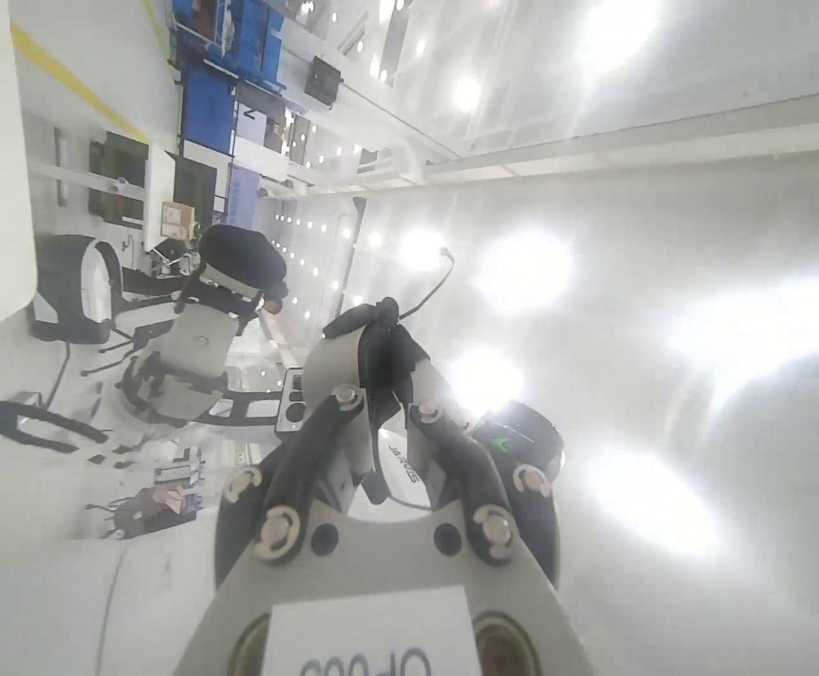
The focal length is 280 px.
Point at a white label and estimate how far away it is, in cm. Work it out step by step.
Location: (399, 632)
Endpoints: (269, 631), (472, 631)
Size in the image = 472 - 269 = 203 px
Physical size: about 3.4 cm
Distance = focal length * physical size / size in the image = 280 * 3.4 / 203 = 4.7 cm
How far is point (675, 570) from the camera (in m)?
3.022
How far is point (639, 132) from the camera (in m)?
2.813
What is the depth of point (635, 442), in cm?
336.4
